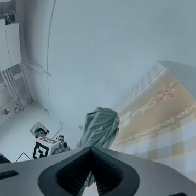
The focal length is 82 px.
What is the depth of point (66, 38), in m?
0.76
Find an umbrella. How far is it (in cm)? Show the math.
Location: (100, 126)
Edges: (84, 125), (116, 134)
Apparent size = √((116 - 84)² + (134 - 125)²) = 33 px
Actual size ≈ 8.1 cm
Distance from the camera = focal length · actual size / apparent size = 82 · 8.1 / 33 = 20.1 cm
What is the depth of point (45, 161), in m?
0.07
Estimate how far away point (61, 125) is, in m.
2.27
